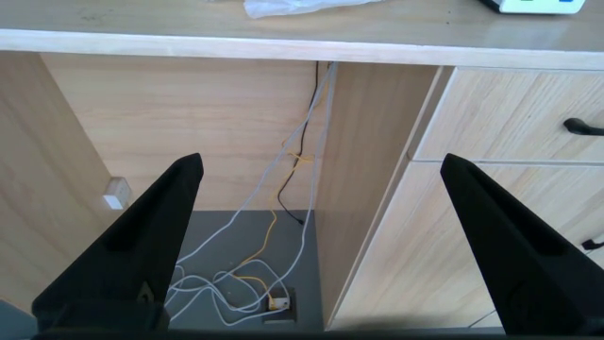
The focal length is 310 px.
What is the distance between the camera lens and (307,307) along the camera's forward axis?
1075 mm

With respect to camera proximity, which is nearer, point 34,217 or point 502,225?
point 502,225

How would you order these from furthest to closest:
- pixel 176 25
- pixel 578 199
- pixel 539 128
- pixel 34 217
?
pixel 34 217
pixel 578 199
pixel 539 128
pixel 176 25

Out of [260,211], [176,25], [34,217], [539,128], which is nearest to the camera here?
[176,25]

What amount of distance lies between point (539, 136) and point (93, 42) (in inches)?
17.75

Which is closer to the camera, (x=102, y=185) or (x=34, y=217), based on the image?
(x=34, y=217)

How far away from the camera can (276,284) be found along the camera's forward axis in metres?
1.112

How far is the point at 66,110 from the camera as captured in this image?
891 mm

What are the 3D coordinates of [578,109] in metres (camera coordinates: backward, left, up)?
(-0.326, -0.289, 0.072)

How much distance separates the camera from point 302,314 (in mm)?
1059

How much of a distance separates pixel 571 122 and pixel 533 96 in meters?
0.067

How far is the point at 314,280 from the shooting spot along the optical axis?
3.714 ft

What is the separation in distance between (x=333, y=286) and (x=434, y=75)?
67.8 centimetres

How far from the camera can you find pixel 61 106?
870 mm

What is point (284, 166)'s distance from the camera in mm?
1114

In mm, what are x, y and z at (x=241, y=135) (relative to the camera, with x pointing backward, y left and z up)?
(-1005, 191, 134)

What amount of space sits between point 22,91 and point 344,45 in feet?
2.806

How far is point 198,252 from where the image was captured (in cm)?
117.9

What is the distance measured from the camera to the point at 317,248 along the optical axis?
1199 millimetres

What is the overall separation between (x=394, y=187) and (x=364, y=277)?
0.938ft

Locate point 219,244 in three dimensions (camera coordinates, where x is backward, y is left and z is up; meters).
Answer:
(-1.203, 0.311, -0.254)

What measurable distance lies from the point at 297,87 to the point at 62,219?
760 millimetres

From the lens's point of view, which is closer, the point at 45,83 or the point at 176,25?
the point at 176,25
